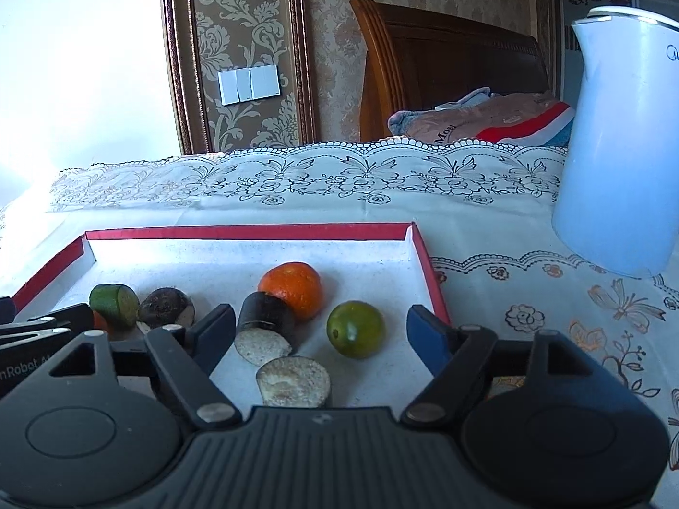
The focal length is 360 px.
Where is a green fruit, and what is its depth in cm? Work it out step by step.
Location: (356, 328)
Opposite edges: (327, 320), (384, 339)
Size in pixels = sqrt((384 - 327)^2 + (339 - 320)^2) = 60 px
True size: about 3.5 cm
Depth = focal length * true size / size in pixels = 360 * 3.5 / 60 = 21.0 cm
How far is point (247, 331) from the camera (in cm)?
18.9
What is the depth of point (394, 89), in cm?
114.1
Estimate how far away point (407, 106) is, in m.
1.187
